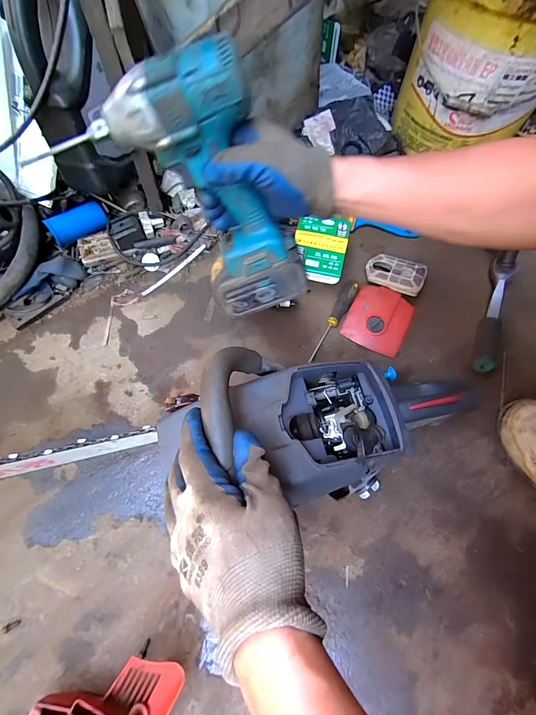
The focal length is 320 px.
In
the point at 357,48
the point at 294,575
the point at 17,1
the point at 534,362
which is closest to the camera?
the point at 294,575

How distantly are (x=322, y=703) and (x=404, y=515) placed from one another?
1.133 ft

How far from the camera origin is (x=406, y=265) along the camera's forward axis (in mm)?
579

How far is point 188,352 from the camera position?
1.753 ft

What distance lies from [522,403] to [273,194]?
17.50 inches

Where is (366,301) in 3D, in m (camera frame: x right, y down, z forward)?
(0.171, -0.098, 0.564)

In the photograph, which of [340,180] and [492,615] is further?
[492,615]

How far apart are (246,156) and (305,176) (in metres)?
0.06

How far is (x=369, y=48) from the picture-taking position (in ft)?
2.18

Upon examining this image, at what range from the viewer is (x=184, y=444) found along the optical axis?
0.23m

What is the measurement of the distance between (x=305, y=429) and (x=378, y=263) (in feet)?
1.27

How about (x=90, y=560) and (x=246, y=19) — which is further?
(x=90, y=560)

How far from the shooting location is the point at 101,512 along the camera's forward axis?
1.429 ft

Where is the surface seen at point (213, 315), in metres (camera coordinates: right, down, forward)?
(-0.093, -0.071, 0.552)

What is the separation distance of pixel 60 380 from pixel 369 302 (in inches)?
20.36

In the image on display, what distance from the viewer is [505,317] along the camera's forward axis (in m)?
0.54

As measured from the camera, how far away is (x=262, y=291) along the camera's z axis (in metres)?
0.39

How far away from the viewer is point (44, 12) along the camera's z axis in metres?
0.38

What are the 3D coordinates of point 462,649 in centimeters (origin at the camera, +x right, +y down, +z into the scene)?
(22.7, 34.1, 37.9)

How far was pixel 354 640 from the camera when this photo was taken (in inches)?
15.05

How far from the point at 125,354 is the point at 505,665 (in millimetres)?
637

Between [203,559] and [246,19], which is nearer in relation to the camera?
[203,559]

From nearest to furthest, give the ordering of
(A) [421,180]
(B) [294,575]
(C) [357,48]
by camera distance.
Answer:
(B) [294,575]
(A) [421,180]
(C) [357,48]
